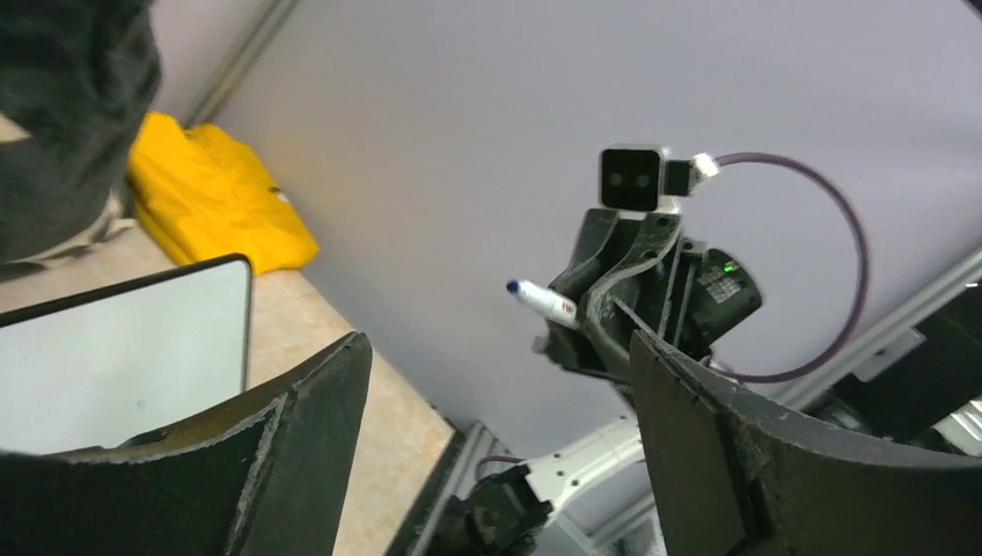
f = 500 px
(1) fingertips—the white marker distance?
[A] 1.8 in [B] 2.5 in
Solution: [B] 2.5 in
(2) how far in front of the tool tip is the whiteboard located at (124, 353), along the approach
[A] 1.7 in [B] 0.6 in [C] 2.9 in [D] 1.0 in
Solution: [C] 2.9 in
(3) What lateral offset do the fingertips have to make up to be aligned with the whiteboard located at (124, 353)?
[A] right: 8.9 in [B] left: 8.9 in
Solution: [B] left: 8.9 in
